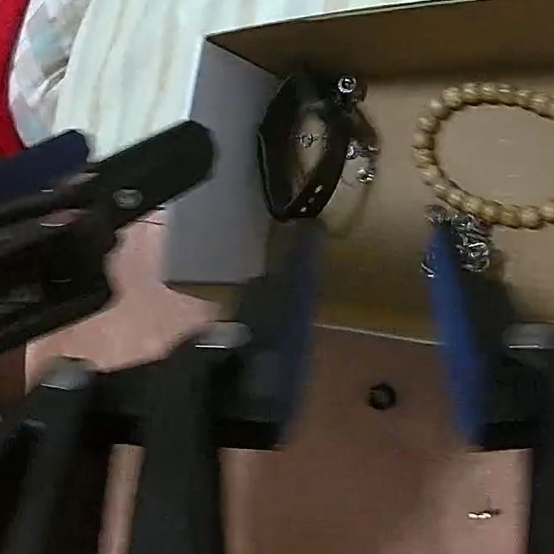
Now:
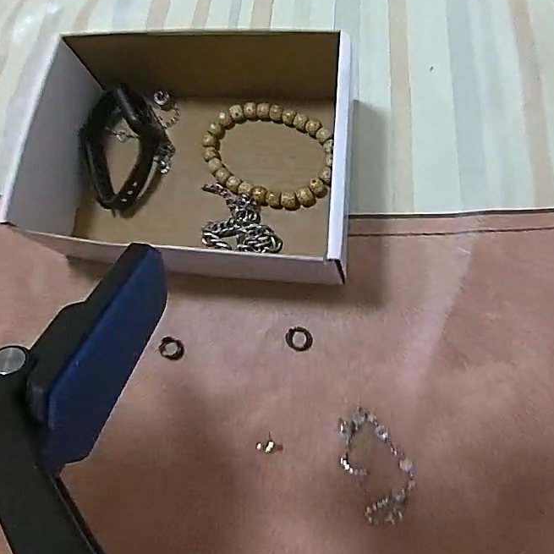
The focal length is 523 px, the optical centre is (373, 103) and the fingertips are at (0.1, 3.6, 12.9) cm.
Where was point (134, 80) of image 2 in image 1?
[318, 59]
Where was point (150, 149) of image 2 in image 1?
[343, 150]
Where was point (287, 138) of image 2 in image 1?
[525, 127]
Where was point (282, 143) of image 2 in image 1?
[518, 135]
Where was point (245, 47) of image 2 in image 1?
[460, 13]
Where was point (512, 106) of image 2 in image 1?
out of view
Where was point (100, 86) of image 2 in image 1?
[276, 76]
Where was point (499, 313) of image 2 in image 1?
out of view
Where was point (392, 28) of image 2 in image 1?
out of view
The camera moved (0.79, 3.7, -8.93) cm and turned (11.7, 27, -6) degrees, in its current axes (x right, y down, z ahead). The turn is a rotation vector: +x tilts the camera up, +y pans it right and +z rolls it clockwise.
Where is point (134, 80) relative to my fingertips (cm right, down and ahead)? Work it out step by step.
In image 1: (318, 59)
Lens distortion: too large to triangulate
Depth ≈ 31.0 cm
Right of the camera ≈ -15.3 cm
Down from the camera ≈ -1.4 cm
Offset = (right, down, depth) - fingertips = (-15.3, -1.4, 31.0) - (0.1, 3.6, 12.9) = (-15.4, -5.0, 18.1) cm
Between the fingers? no
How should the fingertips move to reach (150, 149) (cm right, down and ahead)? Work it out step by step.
In image 1: (343, 150)
Lens distortion: large, but it mostly cancels out here
Corrected for the turn = (343, 150) rotated by (-11.7, -27, 6) degrees = (46, 261)
Shift in y = 261 - 149 = 112 px
Pixels from centre = 261 - 103 = 158 px
Depth = (focal length * move down - pixels from centre * move ahead) / shift = (523 * 3.7 - 158 * (-8.93)) / 112 = (1935.1 - (-1410.94)) / 112 = 3346.04 / 112 = 29.9 cm
Right of the camera ≈ -13.7 cm
Down from the camera ≈ 2.8 cm
Offset = (right, down, depth) - fingertips = (-13.7, 2.8, 29.9) - (0.1, 3.6, 12.9) = (-13.8, -0.8, 17.0) cm
Between the fingers? no
